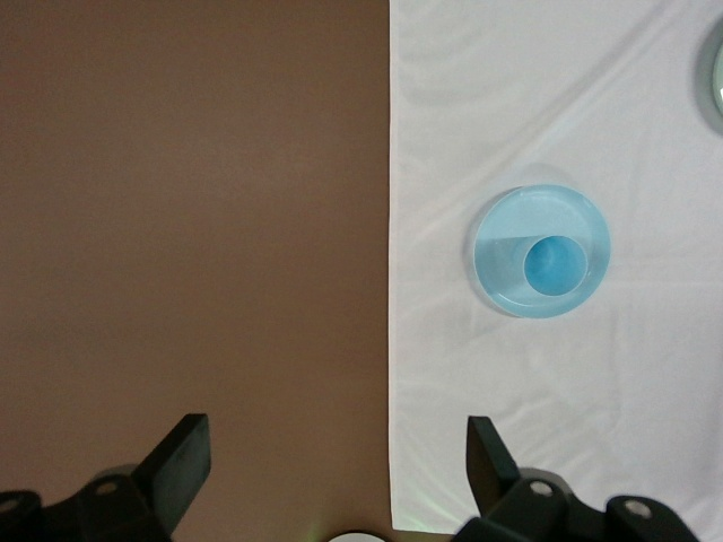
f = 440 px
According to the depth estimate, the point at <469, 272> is 62 centimetres from the camera.
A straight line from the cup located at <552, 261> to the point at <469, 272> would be 11 centimetres long.
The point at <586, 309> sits 62 centimetres from the camera.
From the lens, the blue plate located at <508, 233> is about 60 centimetres away.
